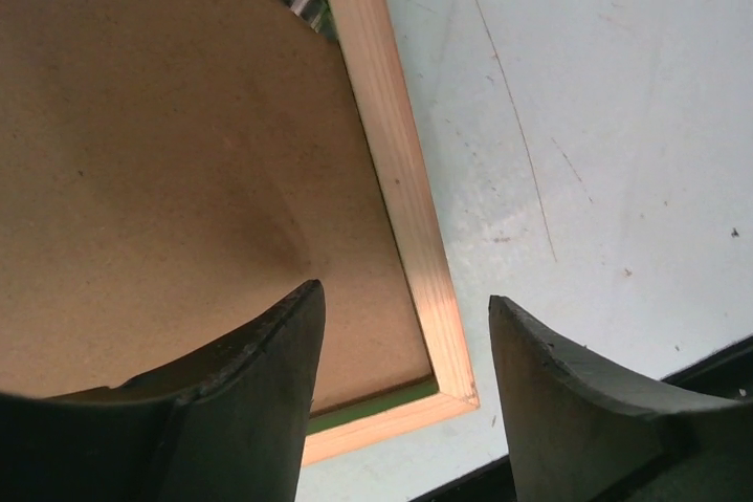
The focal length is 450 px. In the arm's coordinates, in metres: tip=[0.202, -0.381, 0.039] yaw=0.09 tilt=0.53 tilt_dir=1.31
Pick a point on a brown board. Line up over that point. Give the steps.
Brown board: at (119, 189)
Where the gripper would land: (396, 282)
Offset right in the image ~ -0.087 m
Offset up in the image ~ 0.039 m
Image right, in the arm's axes = (cos(yaw), sin(yaw)) = (cos(0.09), sin(0.09)) = (0.996, 0.090)
Image up, in the arm's axes = (-sin(yaw), cos(yaw)) = (-0.090, 0.996)
Move = offset right * image right + offset up * image up = -0.087 * (0.996, 0.090) + 0.039 * (-0.090, 0.996) = (-0.090, 0.031) m
Target = tip + move = (0.202, -0.381) + (-0.090, 0.031) = (0.112, -0.350) m
Length of the move = sqrt((-0.090)**2 + 0.031**2) = 0.095 m
Already lined up (within 0.02 m)? 0.095 >= 0.02, so no
